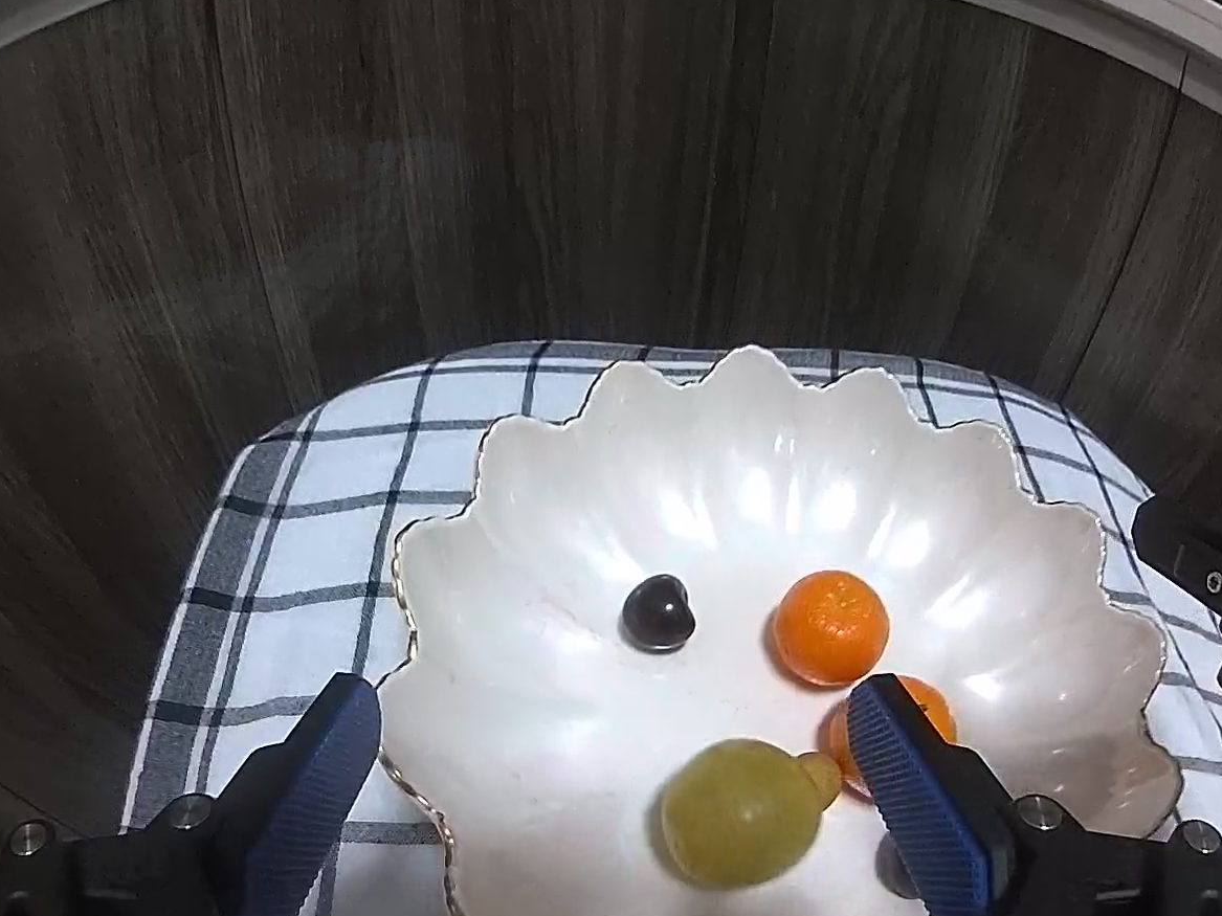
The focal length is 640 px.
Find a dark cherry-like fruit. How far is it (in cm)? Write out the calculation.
Position in the image: (659, 616)
Edges: (644, 580), (665, 653)
Span in the image = √((665 − 644)² + (653 − 580)²) = 76 px
True span ≈ 2.9 cm
Distance from the camera = focal length × true span ÷ span in the image = 640 × 2.9 ÷ 76 = 24.4 cm
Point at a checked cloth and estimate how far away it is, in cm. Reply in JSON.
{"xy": [287, 548], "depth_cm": 27.5}
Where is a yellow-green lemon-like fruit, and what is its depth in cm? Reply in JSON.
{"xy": [742, 814], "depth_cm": 16.4}
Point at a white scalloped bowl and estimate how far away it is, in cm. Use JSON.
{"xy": [989, 506], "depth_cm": 25.8}
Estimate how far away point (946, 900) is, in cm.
6.7
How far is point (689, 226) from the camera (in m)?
0.597
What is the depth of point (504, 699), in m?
0.214
